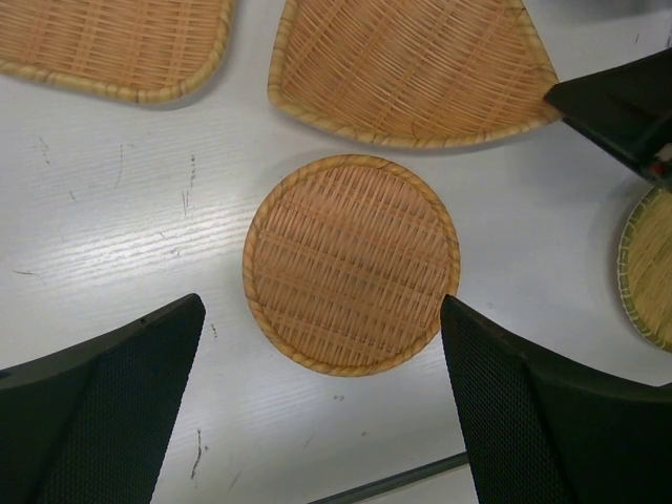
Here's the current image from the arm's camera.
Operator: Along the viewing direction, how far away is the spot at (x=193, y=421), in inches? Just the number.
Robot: 13.1
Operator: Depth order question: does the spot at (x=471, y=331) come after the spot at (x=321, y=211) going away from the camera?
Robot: Nope
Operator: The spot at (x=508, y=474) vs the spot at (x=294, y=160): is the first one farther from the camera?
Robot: Nope
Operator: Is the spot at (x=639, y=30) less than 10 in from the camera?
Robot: Nope
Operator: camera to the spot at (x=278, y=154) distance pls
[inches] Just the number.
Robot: 13.2
